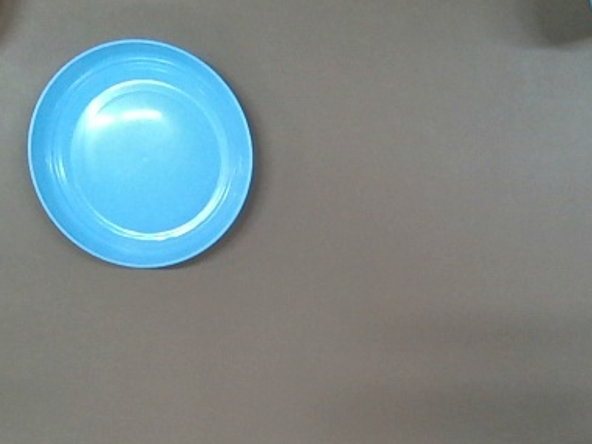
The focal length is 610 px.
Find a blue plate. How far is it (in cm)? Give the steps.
Pixel: (140, 151)
Endpoints: (140, 41), (140, 267)
Size in the image = 267 - 41 = 226 px
Actual size ≈ 19.9 cm
Depth = focal length × actual size / size in the image = 610 × 19.9 / 226 = 53.7 cm
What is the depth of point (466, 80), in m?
0.551
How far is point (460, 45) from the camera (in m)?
0.545
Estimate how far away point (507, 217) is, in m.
0.576
